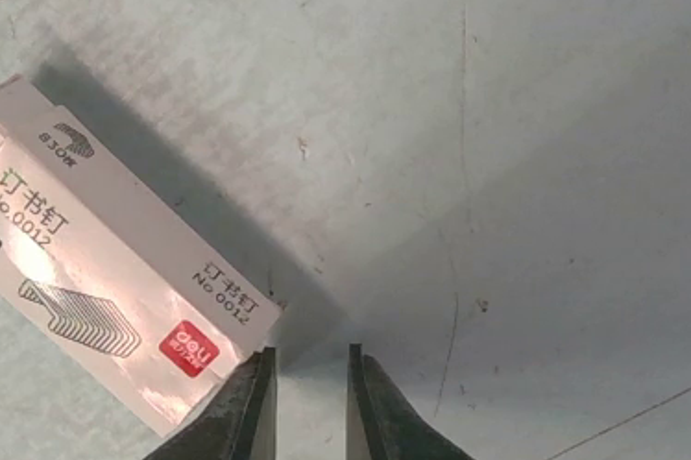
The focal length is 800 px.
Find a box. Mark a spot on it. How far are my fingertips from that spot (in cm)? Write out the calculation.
Where the fingertips would meet: at (308, 368), depth ≈ 14.9 cm
Box: at (47, 213), depth ≈ 13.2 cm
Ahead = object depth - fingertip depth = 13.2 - 14.9 = -1.7 cm
Right of the fingertips ≈ -4.3 cm
Down from the fingertips ≈ -2.8 cm
Distance = √(ahead² + right² + down²) = √((-1.7)² + (-4.3)² + (-2.8)²) = 5.4 cm
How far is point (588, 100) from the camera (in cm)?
12.2
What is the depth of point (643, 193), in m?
0.13
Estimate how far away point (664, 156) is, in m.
0.12
